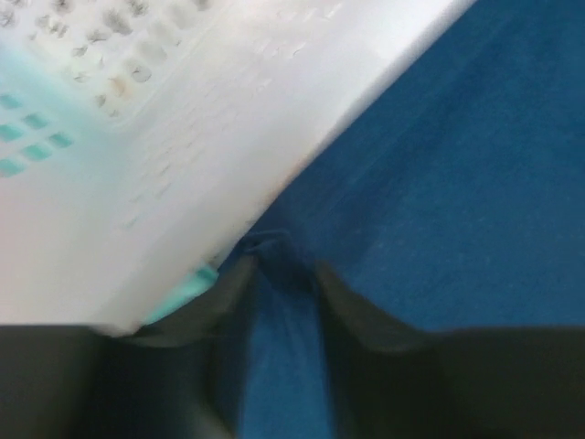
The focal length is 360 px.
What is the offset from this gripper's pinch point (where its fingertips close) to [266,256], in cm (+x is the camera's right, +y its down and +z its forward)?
(-0.8, -0.2, 2.2)

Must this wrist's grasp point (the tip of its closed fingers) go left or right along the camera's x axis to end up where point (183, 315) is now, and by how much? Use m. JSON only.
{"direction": "left", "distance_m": 0.023}

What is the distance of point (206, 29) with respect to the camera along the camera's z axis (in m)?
0.14

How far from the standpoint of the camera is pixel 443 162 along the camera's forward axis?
0.17 m

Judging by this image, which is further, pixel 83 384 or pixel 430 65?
pixel 430 65

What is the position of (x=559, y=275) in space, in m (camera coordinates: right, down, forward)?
(0.157, 0.030, 0.203)

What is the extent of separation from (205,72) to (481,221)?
0.505 ft

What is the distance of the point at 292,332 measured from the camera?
0.608 ft

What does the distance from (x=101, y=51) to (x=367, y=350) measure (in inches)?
5.92

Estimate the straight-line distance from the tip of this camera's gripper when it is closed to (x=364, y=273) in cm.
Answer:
5.8

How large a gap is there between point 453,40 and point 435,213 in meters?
0.08

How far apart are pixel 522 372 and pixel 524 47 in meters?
0.18

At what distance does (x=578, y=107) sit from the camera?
6.71 inches

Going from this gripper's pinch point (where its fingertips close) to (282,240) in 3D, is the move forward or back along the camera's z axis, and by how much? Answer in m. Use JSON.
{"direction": "forward", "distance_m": 0.023}

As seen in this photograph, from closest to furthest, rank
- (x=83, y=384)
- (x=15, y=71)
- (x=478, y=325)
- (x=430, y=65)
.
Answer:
(x=83, y=384), (x=15, y=71), (x=430, y=65), (x=478, y=325)

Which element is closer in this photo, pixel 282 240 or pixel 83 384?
pixel 83 384

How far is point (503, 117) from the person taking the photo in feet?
0.56

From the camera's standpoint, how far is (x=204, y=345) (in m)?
0.06

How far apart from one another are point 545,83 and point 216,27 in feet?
0.50

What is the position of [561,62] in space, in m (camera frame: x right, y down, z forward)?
(0.128, -0.074, 0.164)

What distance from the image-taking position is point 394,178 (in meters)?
0.18

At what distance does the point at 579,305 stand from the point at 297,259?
178 mm

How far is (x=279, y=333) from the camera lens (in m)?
0.19

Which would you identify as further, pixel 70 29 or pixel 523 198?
pixel 523 198

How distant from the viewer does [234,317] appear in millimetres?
90

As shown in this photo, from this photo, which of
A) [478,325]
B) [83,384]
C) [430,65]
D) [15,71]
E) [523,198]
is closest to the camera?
[83,384]

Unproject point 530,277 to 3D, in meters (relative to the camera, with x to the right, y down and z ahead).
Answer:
(0.139, 0.031, 0.201)
